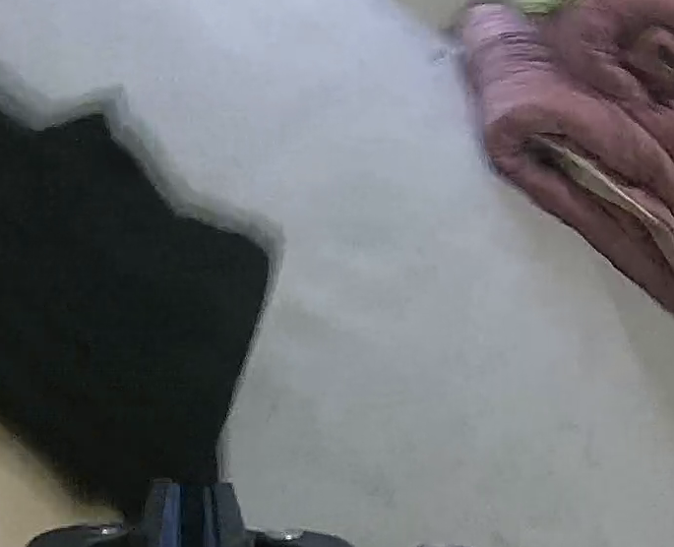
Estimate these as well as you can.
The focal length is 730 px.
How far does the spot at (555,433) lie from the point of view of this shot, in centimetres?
41.2 centimetres
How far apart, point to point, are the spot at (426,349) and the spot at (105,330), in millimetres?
195 millimetres
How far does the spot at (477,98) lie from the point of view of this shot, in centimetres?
93.7 centimetres
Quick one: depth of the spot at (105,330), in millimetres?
241 millimetres
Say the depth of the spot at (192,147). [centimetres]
39.7 centimetres
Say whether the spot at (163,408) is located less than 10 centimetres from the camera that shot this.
no
